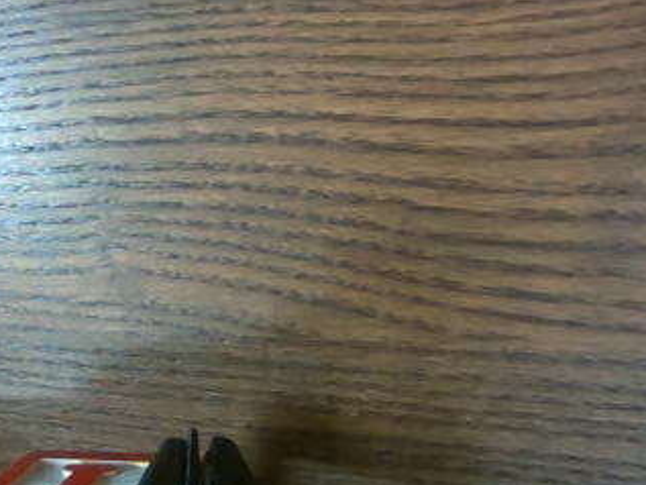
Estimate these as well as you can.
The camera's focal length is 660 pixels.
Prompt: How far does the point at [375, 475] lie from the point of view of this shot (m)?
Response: 0.105 m

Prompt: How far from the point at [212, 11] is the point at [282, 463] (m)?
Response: 0.072 m

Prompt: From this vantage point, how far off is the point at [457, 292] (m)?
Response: 0.100 m

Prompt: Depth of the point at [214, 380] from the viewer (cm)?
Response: 10.6 cm

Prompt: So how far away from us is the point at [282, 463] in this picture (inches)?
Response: 4.2 in

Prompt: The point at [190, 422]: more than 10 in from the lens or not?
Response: nope

